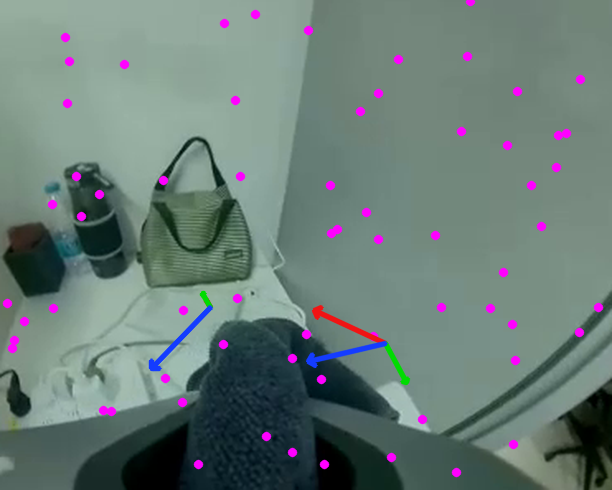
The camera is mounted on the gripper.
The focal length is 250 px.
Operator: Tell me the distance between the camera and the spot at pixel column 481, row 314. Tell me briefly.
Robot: Approximately 10.1 inches.
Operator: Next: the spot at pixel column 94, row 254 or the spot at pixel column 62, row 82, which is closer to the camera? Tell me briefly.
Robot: That's the spot at pixel column 62, row 82.
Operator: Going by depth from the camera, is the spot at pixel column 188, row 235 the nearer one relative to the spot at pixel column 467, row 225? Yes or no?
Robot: No
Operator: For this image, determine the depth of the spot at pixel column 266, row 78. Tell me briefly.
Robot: It's roughly 17.5 inches from the lens.
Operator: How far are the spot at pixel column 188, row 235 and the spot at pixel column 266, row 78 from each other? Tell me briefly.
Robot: I get 13.4 inches.
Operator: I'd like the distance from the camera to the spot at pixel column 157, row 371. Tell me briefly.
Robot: It's about 11.3 inches away.
